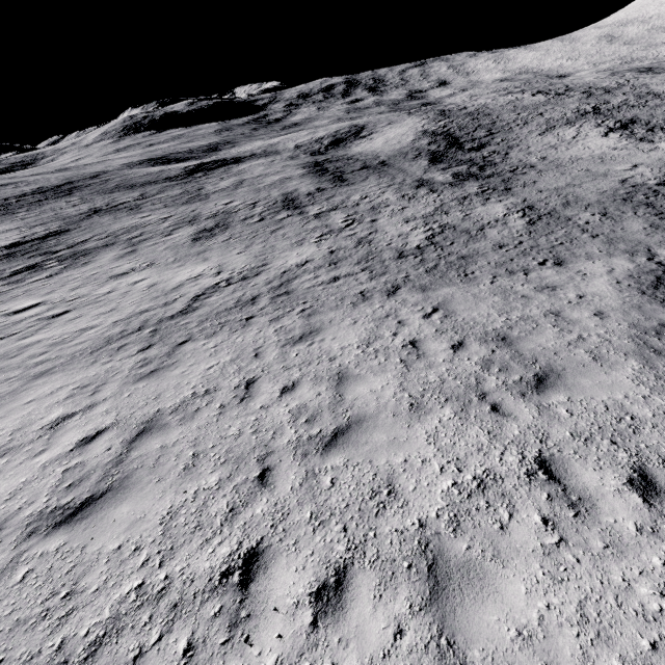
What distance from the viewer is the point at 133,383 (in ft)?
27.9

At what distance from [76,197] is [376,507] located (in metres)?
53.5

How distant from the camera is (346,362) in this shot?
7.99 m

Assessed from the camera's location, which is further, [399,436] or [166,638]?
[399,436]

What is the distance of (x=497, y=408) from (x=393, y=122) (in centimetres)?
6834

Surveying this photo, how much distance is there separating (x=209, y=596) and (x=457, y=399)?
15.8ft

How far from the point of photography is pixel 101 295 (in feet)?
53.0

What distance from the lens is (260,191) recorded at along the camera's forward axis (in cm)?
3350

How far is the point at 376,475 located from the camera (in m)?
4.92

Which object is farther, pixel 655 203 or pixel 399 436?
pixel 655 203

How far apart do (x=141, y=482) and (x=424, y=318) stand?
7703 mm

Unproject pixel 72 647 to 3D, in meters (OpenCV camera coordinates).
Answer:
(-2.72, 3.30, 3.48)

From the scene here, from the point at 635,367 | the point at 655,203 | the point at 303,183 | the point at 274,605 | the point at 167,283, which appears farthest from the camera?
the point at 303,183

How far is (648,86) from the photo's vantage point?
48750mm

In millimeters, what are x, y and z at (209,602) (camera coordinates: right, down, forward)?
(-1365, 2989, 3686)

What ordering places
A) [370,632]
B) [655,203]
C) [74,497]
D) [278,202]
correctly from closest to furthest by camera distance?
[370,632], [74,497], [655,203], [278,202]

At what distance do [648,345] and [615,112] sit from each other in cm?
5282

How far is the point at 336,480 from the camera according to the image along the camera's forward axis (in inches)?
195

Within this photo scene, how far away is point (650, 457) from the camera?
459cm

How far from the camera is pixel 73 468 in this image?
6.01 metres

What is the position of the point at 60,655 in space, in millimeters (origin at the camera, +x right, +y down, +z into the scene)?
(-2804, 3330, 3432)

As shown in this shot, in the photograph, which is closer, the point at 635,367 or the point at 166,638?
the point at 166,638

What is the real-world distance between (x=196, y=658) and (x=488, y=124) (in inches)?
2335
